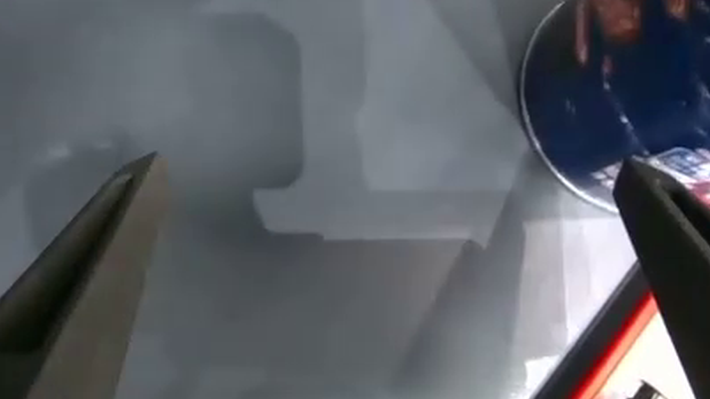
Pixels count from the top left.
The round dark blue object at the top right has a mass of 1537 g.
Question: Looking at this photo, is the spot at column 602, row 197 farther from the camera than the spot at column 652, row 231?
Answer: Yes

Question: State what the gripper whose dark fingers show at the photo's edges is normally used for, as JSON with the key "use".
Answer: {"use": "grasping and holding objects"}

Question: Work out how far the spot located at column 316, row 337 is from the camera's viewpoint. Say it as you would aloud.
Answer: Six inches

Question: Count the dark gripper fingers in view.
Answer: Two fingers

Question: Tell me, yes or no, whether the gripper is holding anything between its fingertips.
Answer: No, there is nothing between the fingertips.

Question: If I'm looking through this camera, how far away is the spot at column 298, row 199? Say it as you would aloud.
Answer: Six inches

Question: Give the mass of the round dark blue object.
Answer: The round dark blue object has a mass of 1537 g.

